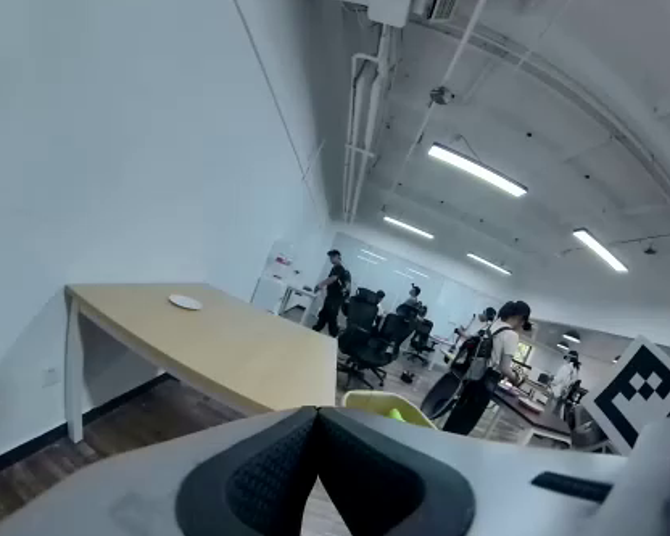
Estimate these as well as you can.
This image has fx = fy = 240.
Pick the nearer of pixel <417, 234> and pixel <372, 361>.
=> pixel <372, 361>
Pixel <94, 168> — depth in centimetres? Number only.
=> 55
For this image, is the camera closer to pixel <464, 314> or not, when compared with pixel <237, 330>? Write 1 for yes and 0 for no.
=> 0
Checking: how far is pixel <417, 234> from pixel <464, 314> in centimetres? Number only.
=> 195
More than 900 centimeters between the camera and pixel <369, 263>? Write 1 for yes and 0 for no.
=> 0
